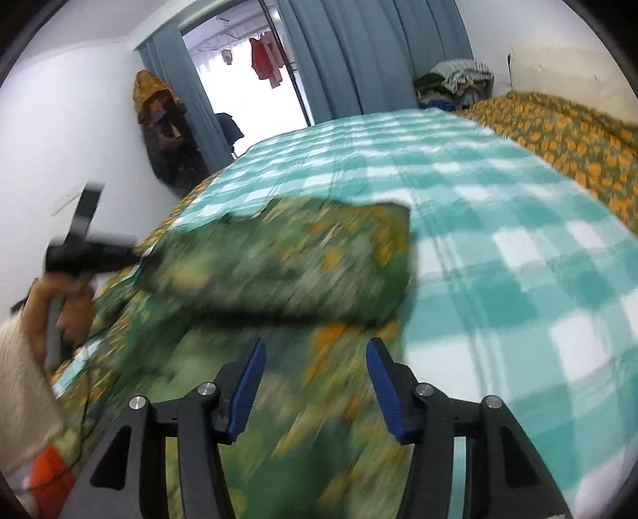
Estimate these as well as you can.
estimated depth of the point at (245, 471): 12.8 cm
distance between the teal bedspread at pixel (499, 246) and the point at (270, 70): 363.2 cm
farther item, the teal bedspread at pixel (499, 246) vs the point at (510, 178): the point at (510, 178)
the point at (270, 70) z distance from camera: 246.8 cm
the point at (191, 405) ↔ the point at (245, 471) distance: 11.8 cm
